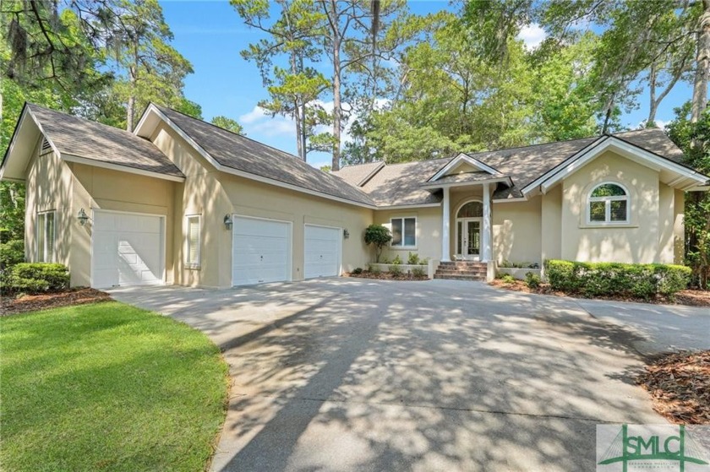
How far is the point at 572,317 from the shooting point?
7.20 metres

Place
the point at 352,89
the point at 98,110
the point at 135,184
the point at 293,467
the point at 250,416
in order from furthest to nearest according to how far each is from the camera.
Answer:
the point at 352,89, the point at 98,110, the point at 135,184, the point at 250,416, the point at 293,467

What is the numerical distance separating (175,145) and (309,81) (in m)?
16.6

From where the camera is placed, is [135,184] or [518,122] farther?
[518,122]

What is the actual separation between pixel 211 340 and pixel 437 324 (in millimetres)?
3959

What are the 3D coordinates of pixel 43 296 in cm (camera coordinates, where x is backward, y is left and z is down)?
(-884, 805, 157)

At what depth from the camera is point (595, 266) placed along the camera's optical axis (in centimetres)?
991

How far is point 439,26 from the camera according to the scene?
84.1 feet

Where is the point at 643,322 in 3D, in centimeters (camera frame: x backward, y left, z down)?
(-678, -572, 173)

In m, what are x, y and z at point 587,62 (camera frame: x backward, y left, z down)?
(-24.20, -16.49, -12.27)

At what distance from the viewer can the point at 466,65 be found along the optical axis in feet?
77.5

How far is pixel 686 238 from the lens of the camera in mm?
12031

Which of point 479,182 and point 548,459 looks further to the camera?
point 479,182

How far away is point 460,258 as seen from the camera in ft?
53.4

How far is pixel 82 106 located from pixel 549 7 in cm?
2925

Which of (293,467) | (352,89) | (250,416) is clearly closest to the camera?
(293,467)

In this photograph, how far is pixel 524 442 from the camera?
2.82m

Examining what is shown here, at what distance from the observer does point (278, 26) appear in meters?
27.2

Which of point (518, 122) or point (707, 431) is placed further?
point (518, 122)

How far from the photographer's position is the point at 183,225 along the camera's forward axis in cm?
1152

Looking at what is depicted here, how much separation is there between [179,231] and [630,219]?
1506cm

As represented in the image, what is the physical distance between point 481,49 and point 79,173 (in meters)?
13.7

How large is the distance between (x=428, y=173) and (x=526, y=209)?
20.5ft
